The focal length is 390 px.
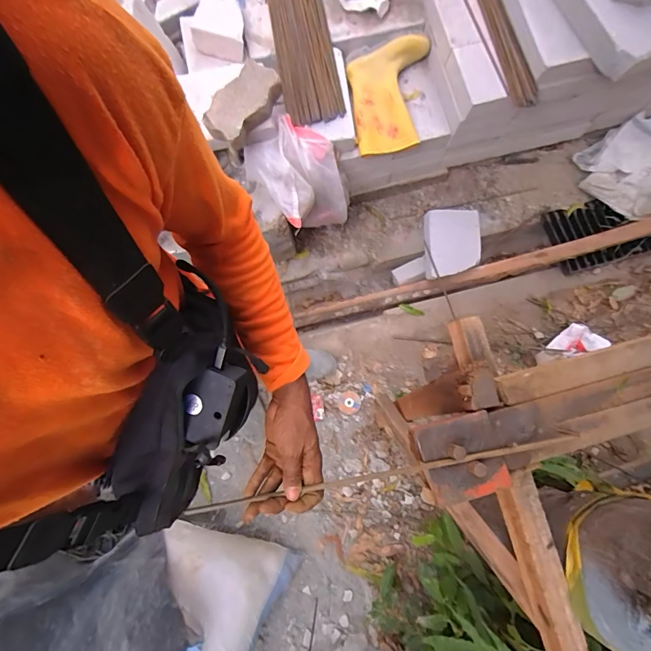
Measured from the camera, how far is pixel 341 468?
1.355m

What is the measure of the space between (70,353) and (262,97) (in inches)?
40.13

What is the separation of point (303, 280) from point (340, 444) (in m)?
0.661

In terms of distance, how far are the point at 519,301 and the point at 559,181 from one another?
0.515 metres

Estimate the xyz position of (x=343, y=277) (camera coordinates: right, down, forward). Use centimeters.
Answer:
(7.7, -20.0, 164.9)

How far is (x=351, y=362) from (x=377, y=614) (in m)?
0.786

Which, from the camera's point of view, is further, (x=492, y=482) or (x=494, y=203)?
(x=494, y=203)

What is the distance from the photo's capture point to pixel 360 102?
50.25 inches

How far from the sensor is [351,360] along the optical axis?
4.917ft

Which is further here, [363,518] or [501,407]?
[363,518]

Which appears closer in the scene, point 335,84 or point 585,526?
point 585,526

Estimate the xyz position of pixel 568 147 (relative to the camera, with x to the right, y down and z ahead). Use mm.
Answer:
(982, -720, 1591)

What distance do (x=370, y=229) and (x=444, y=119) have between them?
0.473m

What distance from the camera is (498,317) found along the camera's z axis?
152.9cm

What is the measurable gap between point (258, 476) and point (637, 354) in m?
0.541

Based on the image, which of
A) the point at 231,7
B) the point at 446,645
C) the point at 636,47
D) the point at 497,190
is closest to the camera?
the point at 446,645

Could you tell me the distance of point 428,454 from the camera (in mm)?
510

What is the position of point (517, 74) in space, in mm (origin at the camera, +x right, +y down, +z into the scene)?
(573, -748, 1173)

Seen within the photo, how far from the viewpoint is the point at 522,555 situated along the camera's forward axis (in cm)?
57.2

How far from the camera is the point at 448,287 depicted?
155.1 cm

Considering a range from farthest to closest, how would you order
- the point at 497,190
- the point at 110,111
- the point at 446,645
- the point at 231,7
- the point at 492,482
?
1. the point at 497,190
2. the point at 231,7
3. the point at 446,645
4. the point at 492,482
5. the point at 110,111

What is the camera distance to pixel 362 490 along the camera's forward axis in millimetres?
1312

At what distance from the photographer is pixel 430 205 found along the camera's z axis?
1.609 meters
